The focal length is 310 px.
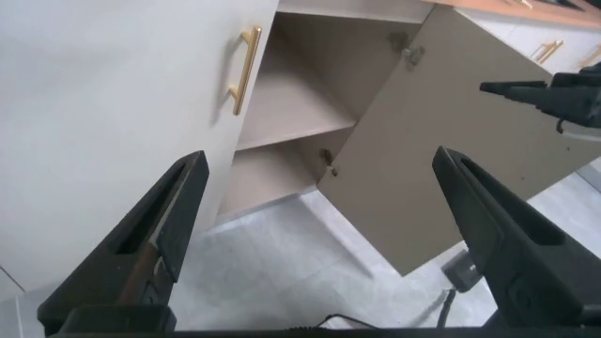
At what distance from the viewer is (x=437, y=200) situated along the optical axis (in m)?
0.827

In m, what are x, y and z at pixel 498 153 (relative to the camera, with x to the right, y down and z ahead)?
(0.448, -0.044, 0.687)

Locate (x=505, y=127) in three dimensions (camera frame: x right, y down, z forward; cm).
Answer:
(44.7, -10.0, 66.1)

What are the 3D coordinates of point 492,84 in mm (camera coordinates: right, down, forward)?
(257, -119, 406)

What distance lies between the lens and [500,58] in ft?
2.049

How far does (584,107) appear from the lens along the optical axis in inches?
13.39

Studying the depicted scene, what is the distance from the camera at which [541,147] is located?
62.9 centimetres

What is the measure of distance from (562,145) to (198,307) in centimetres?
90.5

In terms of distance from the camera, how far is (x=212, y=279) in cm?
84.6

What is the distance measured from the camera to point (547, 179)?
0.634 metres

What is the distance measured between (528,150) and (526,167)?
3.8 centimetres

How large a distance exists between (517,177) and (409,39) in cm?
40.3

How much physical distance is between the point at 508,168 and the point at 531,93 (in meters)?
0.364

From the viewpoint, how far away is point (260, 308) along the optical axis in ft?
2.827

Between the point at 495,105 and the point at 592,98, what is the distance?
0.350 m

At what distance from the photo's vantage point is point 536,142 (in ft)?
2.074

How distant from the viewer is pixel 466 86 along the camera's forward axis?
2.246 feet
